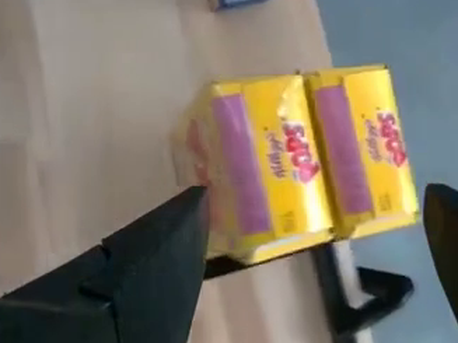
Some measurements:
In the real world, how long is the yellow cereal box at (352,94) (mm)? 71 mm
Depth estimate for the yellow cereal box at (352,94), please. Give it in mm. 197 mm
